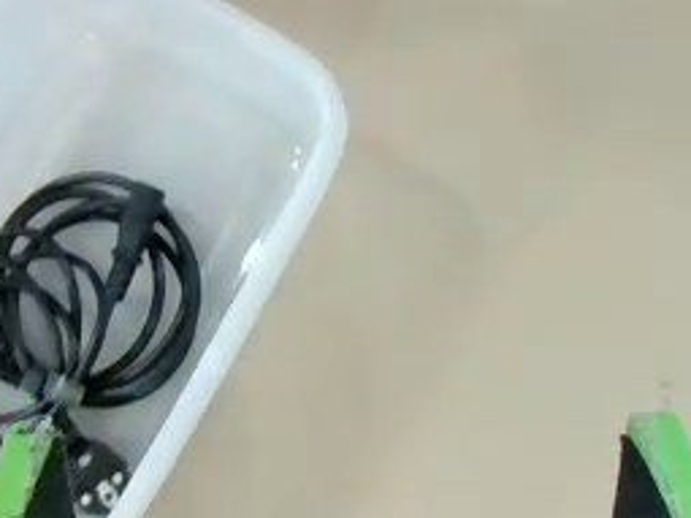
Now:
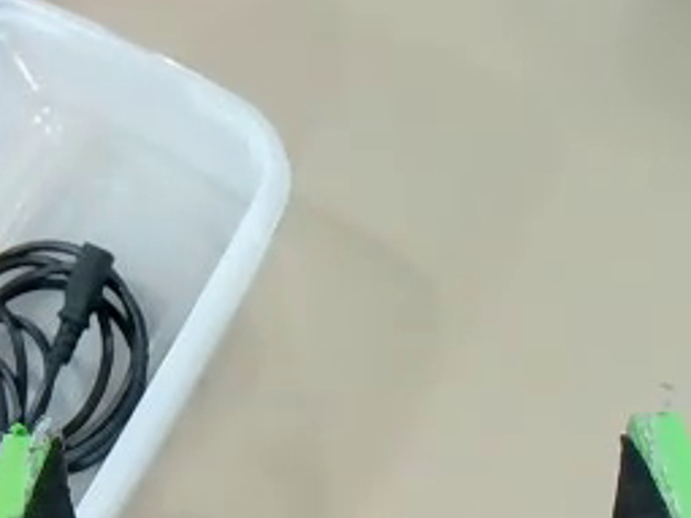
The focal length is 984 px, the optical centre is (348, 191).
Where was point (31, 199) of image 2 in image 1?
[78, 123]
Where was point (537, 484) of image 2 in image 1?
[573, 412]
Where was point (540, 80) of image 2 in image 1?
[585, 11]
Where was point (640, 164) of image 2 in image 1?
[681, 100]
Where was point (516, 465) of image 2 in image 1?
[553, 394]
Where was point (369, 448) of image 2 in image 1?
[414, 376]
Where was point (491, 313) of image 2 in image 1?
[533, 245]
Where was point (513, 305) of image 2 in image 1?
[554, 238]
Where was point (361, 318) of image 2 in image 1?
[407, 248]
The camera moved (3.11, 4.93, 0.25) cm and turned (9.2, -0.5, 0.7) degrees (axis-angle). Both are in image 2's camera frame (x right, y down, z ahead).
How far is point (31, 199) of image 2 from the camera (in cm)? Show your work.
Match in image 1: (78, 123)
Lens distortion: too large to triangulate
Estimated depth ≈ 56.5 cm
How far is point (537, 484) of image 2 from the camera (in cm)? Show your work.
Match in image 1: (573, 412)
Lens distortion: too large to triangulate
Estimated depth ≈ 50.2 cm
